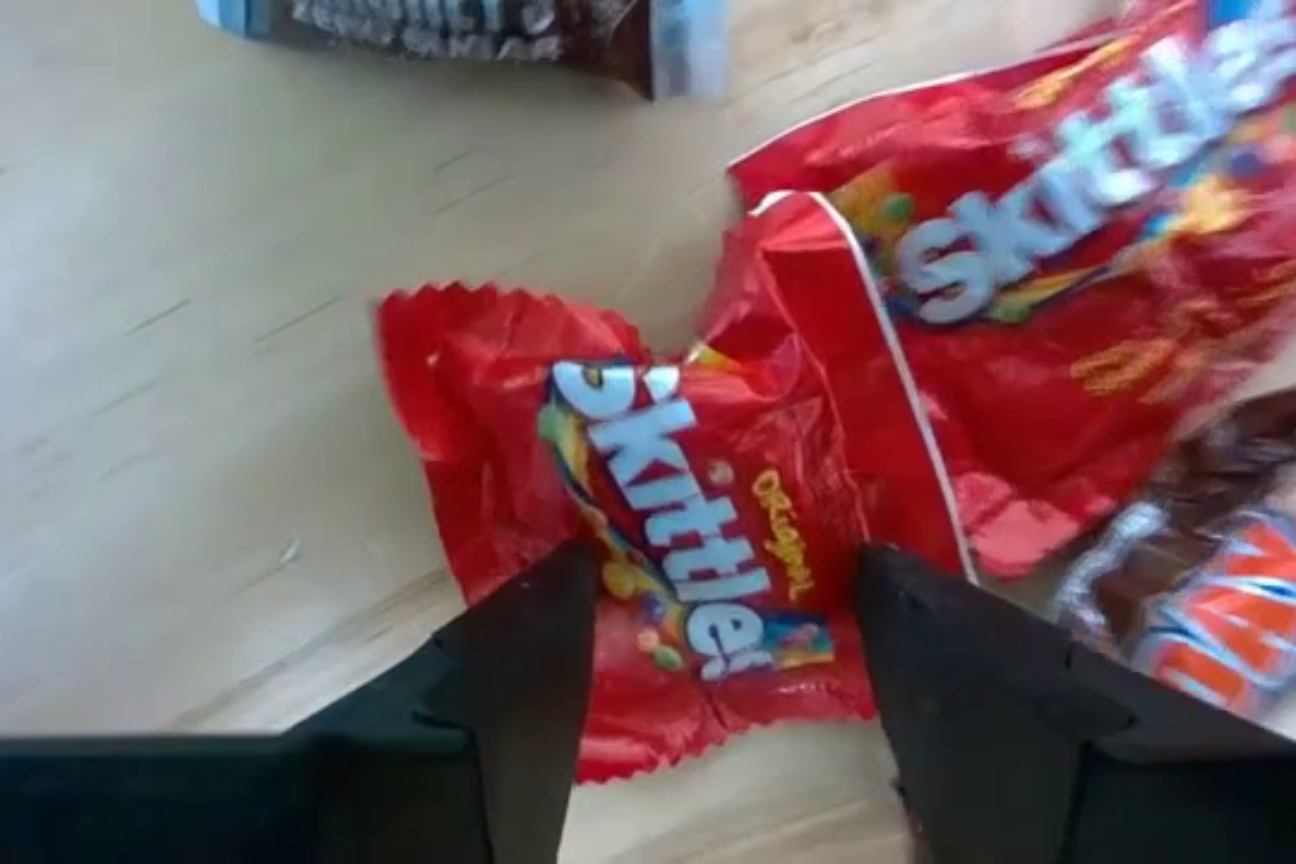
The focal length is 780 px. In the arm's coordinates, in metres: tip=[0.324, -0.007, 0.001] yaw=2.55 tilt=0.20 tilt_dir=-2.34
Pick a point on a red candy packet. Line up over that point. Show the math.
Red candy packet: at (675, 457)
Where the gripper would land: (729, 575)
Offset right in the image ≈ -0.008 m
Offset up in the image ≈ 0.019 m
Image right, in the arm's axes = (cos(yaw), sin(yaw)) = (cos(2.55), sin(2.55)) = (-0.830, 0.558)
Image up, in the arm's axes = (-sin(yaw), cos(yaw)) = (-0.558, -0.830)
Move = offset right × image right + offset up × image up = -0.008 × (-0.830, 0.558) + 0.019 × (-0.558, -0.830) = (-0.004, -0.020) m
New position = tip + move = (0.324, -0.007) + (-0.004, -0.020) = (0.320, -0.027) m
Distance to move = √((-0.004)² + (-0.020)²) = 0.02040 m
Lined up before the move (within 0.02 m)? 0.02040 ≥ 0.02, so no
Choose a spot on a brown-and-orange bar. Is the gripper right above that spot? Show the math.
Brown-and-orange bar: at (646, 44)
Where the gripper would land: (729, 575)
Offset right in the image ≈ -0.011 m
Offset up in the image ≈ 0.072 m
Image right, in the arm's axes = (cos(yaw), sin(yaw)) = (cos(2.55), sin(2.55)) = (-0.830, 0.558)
Image up, in the arm's axes = (-sin(yaw), cos(yaw)) = (-0.558, -0.830)
Move = offset right × image right + offset up × image up = -0.011 × (-0.830, 0.558) + 0.072 × (-0.558, -0.830) = (-0.031, -0.066) m
New position = tip + move = (0.324, -0.007) + (-0.031, -0.066) = (0.293, -0.073) m
Distance to move = √((-0.031)² + (-0.066)²) = 0.073 m
Lined up (within 0.02 m)? 0.073 ≥ 0.02, so no
